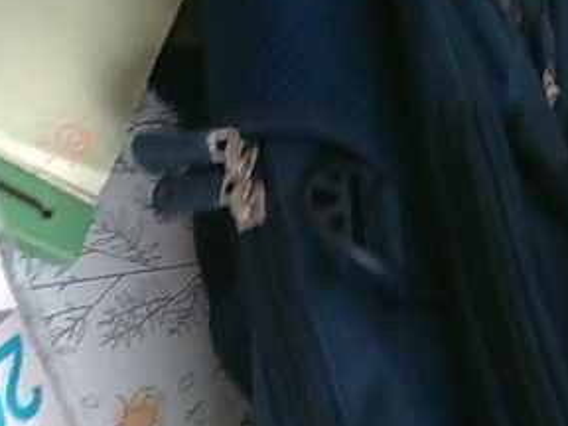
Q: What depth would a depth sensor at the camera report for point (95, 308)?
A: roughly 25.9 cm
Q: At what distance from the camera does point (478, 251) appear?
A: roughly 22.3 cm
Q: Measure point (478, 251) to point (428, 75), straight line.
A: roughly 5.2 cm
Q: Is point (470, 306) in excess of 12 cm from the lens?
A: yes
